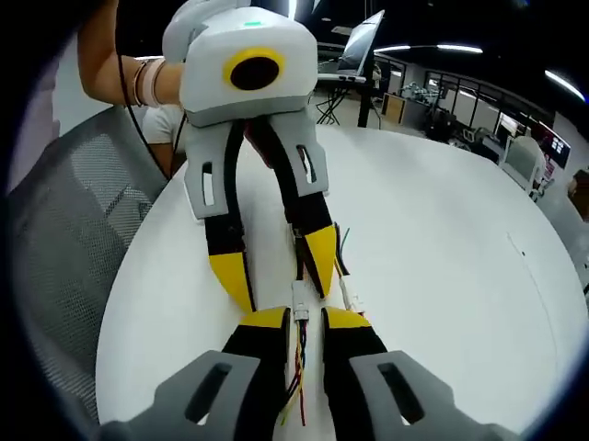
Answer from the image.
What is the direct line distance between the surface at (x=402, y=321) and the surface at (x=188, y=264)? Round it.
0.19 metres

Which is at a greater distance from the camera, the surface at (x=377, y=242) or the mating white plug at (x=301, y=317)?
The surface at (x=377, y=242)

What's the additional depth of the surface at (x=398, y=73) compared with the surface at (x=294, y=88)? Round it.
3.75 metres

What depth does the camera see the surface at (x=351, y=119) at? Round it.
2.95 metres

